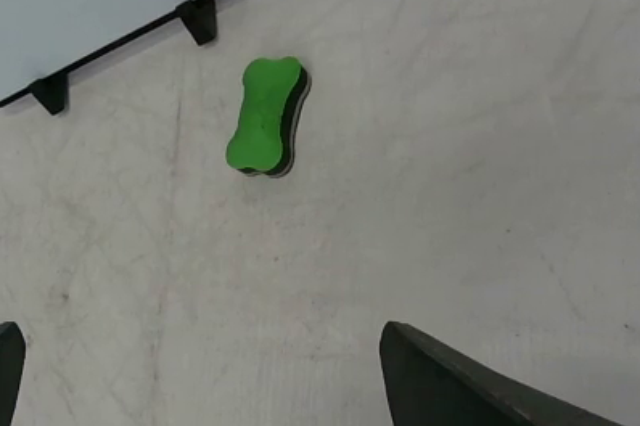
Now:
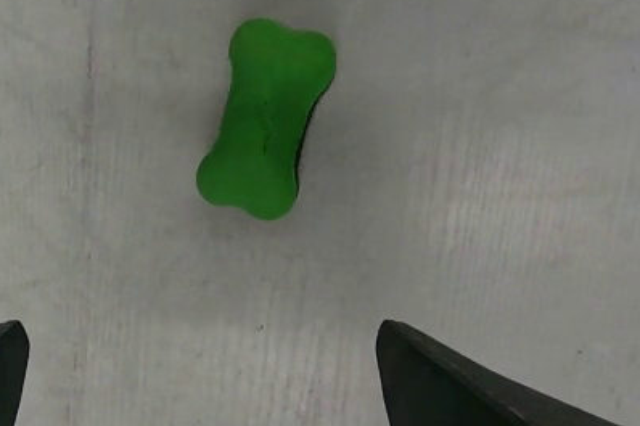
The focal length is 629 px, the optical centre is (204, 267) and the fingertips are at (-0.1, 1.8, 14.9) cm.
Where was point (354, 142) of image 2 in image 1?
[326, 122]
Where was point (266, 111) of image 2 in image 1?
[261, 105]
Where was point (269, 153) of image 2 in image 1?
[265, 128]
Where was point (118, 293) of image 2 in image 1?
[187, 253]
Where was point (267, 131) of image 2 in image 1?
[263, 116]
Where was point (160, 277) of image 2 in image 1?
[212, 237]
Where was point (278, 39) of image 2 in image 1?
[269, 65]
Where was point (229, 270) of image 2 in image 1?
[254, 223]
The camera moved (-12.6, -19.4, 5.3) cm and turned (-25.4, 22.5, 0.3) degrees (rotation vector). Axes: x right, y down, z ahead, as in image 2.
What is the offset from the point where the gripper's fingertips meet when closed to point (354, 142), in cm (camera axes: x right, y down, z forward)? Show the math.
Same point in image 1: (326, 122)
Lens distortion: small
Corrected for the turn = (326, 122) rotated by (25.4, -22.5, -0.3) degrees = (68, -235)
Shift in y = -235 - 142 = -377 px
Pixels from centre = -235 - 267 = -502 px
Depth = (focal length * move down - pixels from centre * move ahead) / shift = (629 * (-19.4) - (-502) * 5.3) / (-377) = (-12202.6 - (-2660.6)) / (-377) = -9542 / (-377) = 25.3 cm
Right of the camera = (x - centre x) * depth / focal length = (354 - 204) * 25.3 / 629 = 6.0 cm
Down from the camera = (y - centre y) * depth / focal length = (142 - 267) * 25.3 / 629 = -5.0 cm
Offset = (right, down, depth) - fingertips = (6.0, -5.0, 25.3) - (-0.1, 1.8, 14.9) = (6.1, -6.8, 10.4) cm
Between the fingers? no
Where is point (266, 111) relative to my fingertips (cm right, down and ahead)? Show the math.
Same point in image 1: (261, 105)
Lens distortion: small
Corrected for the turn = (261, 105) rotated by (25.4, -22.5, -0.3) degrees = (-18, -281)
Shift in y = -281 - 111 = -392 px
Pixels from centre = -281 - 267 = -548 px
Depth = (focal length * move down - pixels from centre * move ahead) / shift = (629 * (-19.4) - (-548) * 5.3) / (-392) = (-12202.6 - (-2904.4)) / (-392) = -9298.2 / (-392) = 23.7 cm
Right of the camera = (x - centre x) * depth / focal length = (266 - 204) * 23.7 / 629 = 2.3 cm
Down from the camera = (y - centre y) * depth / focal length = (111 - 267) * 23.7 / 629 = -5.9 cm
Offset = (right, down, depth) - fingertips = (2.3, -5.9, 23.7) - (-0.1, 1.8, 14.9) = (2.4, -7.7, 8.8) cm
Between the fingers? no
